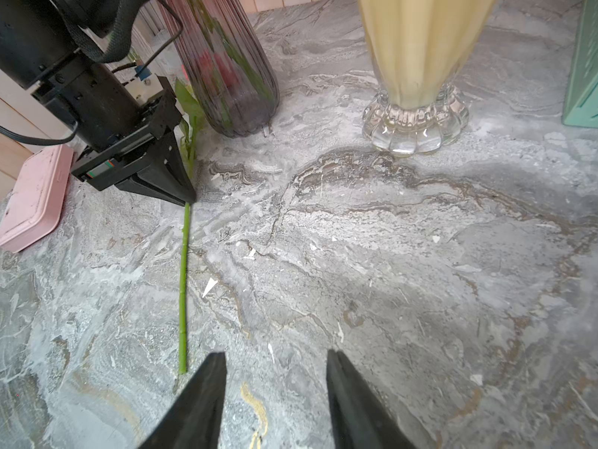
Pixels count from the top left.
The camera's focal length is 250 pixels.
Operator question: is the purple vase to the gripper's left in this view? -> yes
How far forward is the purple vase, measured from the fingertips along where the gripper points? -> 24.8cm
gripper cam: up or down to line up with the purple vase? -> up
